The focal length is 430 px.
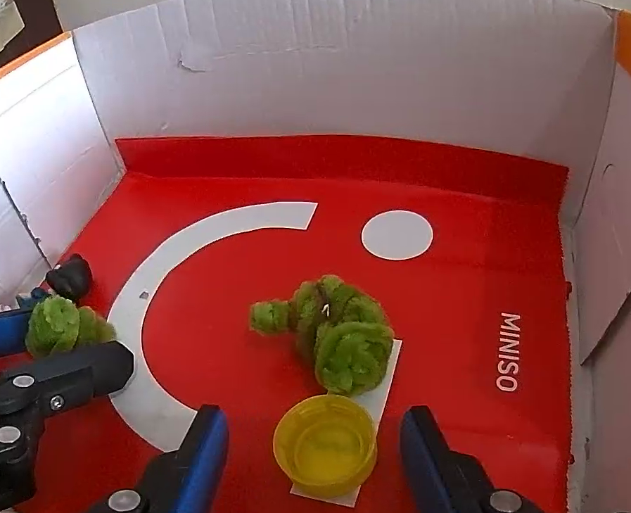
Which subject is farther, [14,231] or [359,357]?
[14,231]

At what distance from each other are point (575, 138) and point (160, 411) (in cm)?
20.3

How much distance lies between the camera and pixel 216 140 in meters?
0.230

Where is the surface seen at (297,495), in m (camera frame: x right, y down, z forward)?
(-0.005, 0.071, 0.116)

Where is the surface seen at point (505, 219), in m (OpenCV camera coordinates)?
(0.089, -0.019, 0.191)

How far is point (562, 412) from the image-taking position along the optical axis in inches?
4.80

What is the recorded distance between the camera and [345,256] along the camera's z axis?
0.623ft

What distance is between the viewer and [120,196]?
0.251m

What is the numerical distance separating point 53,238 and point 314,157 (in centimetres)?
15.4

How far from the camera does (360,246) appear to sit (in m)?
0.193

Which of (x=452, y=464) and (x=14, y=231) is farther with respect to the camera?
(x=14, y=231)

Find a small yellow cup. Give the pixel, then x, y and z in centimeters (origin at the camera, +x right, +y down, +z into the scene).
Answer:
(324, 442), at (0.3, 5.5, 12.1)

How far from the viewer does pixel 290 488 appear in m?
0.118

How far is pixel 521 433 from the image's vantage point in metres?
0.119

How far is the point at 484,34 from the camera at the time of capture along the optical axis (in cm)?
15.3

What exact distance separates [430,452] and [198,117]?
20.5cm

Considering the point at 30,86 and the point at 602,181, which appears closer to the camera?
the point at 602,181

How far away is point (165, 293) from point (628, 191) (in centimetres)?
19.3
